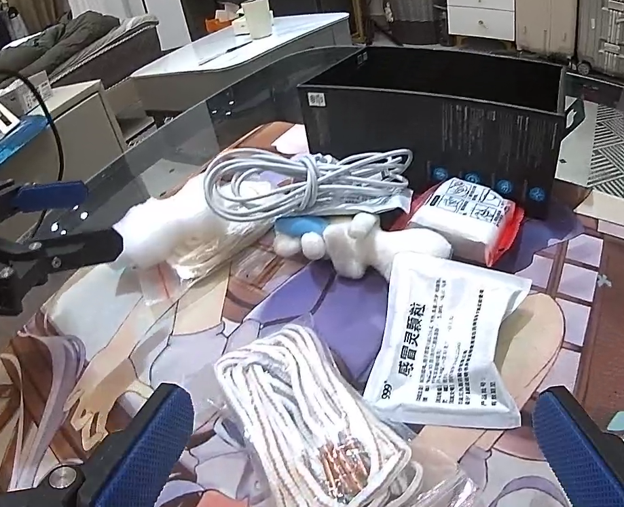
The estimated depth of pixel (x=375, y=356) from the camera is 19 cm.
Along the camera's viewing axis, pixel (x=531, y=358) is 17 cm out.
The distance between the lens and pixel (x=278, y=304) is 23 cm.
From where the picture was taken, pixel (x=365, y=11) is about 224 cm away.
The distance between the lens and pixel (x=291, y=304) is 23 cm.
